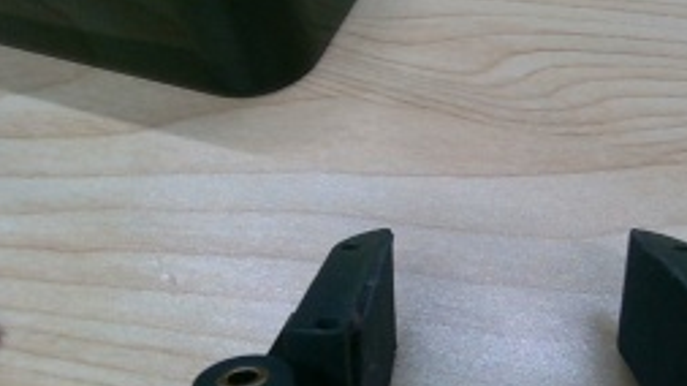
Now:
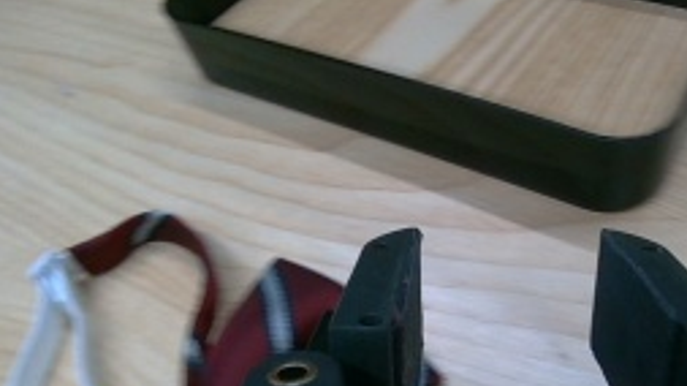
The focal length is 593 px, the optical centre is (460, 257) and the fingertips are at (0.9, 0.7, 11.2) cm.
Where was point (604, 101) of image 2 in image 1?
out of view
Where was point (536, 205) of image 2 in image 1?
[159, 98]
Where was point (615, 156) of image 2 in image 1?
[210, 10]
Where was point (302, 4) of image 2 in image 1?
out of view
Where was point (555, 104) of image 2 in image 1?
out of view
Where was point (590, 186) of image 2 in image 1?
[210, 62]
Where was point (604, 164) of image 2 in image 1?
[205, 25]
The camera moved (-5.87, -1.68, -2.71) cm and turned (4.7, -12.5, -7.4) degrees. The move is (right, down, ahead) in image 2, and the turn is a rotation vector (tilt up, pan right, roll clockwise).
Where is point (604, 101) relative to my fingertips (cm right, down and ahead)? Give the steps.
Same point in image 1: out of view, so can't triangulate
Depth ≈ 19.3 cm
Right of the camera = (x - centre x) * depth / focal length = (604 - 460) * 19.3 / 593 = 4.7 cm
Down from the camera = (y - centre y) * depth / focal length = (101 - 257) * 19.3 / 593 = -5.1 cm
Offset = (right, down, depth) - fingertips = (4.7, -5.1, 19.3) - (0.9, 0.7, 11.2) = (3.8, -5.8, 8.1) cm
If I closed now, would that point be between the fingertips? no
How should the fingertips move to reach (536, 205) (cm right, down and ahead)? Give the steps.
Same point in image 1: (159, 98)
Lens distortion: small
With the camera's turn undone = (159, 98) rotated by (-4.7, 12.5, 7.4) degrees = (329, 133)
Shift in x = 329 - 536 = -207 px
Pixels from centre = 329 - 460 = -131 px
Depth = (focal length * move right - pixels from centre * move ahead) / shift = (593 * (-5.87) - (-131) * (-2.71)) / (-207) = (-3480.91 - 355.01) / (-207) = -3835.92 / (-207) = 18.5 cm
Right of the camera = (x - centre x) * depth / focal length = (536 - 460) * 18.5 / 593 = 2.4 cm
Down from the camera = (y - centre y) * depth / focal length = (205 - 257) * 18.5 / 593 = -1.6 cm
Offset = (right, down, depth) - fingertips = (2.4, -1.6, 18.5) - (0.9, 0.7, 11.2) = (1.5, -2.3, 7.3) cm
If I closed now, would that point be between the fingertips? no
